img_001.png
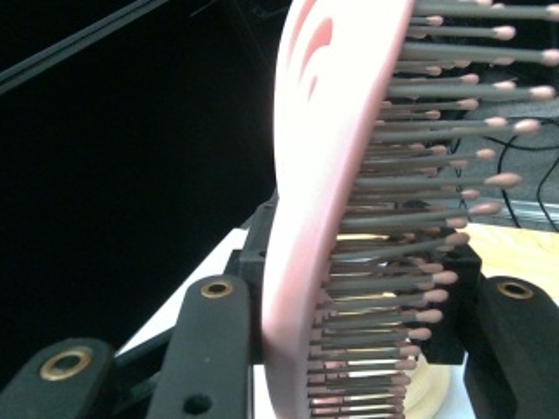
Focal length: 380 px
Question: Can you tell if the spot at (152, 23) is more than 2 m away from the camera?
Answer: nope

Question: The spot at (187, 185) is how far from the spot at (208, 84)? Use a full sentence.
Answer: The Euclidean distance from the spot at (208, 84) to the spot at (187, 185) measures 0.34 m.

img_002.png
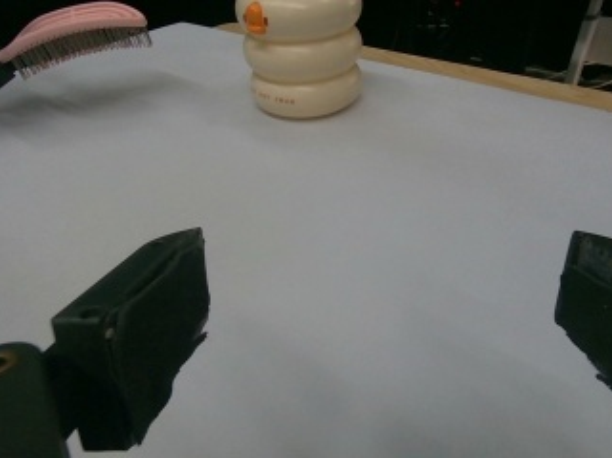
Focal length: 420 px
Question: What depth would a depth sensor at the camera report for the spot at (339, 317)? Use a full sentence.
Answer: By my estimate, the spot at (339, 317) is 0.20 m from the camera.

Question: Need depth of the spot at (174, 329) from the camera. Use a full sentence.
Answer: In this image, the depth of the spot at (174, 329) is roughly 0.08 m.

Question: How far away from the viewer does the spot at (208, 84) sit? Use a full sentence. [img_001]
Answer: Along the camera's viewing axis, the spot at (208, 84) is 1.28 m out.

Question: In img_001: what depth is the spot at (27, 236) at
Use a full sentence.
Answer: The spot at (27, 236) has a depth from the camera of 1.00 m.

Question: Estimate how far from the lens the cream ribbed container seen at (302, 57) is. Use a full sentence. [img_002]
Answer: The cream ribbed container seen at (302, 57) lies at roughly 0.32 m from the camera.

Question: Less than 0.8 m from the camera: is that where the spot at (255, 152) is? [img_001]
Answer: nope

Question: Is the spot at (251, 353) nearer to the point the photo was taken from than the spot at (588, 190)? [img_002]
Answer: yep

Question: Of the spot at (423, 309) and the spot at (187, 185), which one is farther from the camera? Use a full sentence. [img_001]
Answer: Measured from the camera, the farther of the spot at (187, 185) and the spot at (423, 309) is the spot at (187, 185).

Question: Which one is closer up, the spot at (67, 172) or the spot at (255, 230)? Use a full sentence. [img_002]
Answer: Of the spot at (67, 172) and the spot at (255, 230), the shallower in depth is the spot at (255, 230).

